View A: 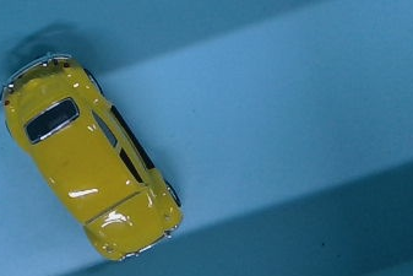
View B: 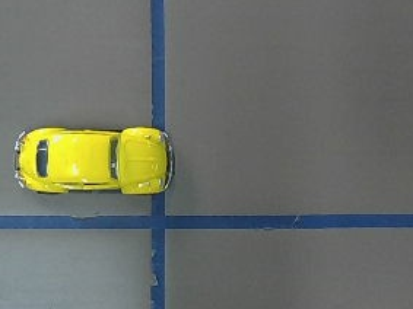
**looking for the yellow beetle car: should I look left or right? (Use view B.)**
Left

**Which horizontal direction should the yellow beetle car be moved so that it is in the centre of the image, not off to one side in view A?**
Right

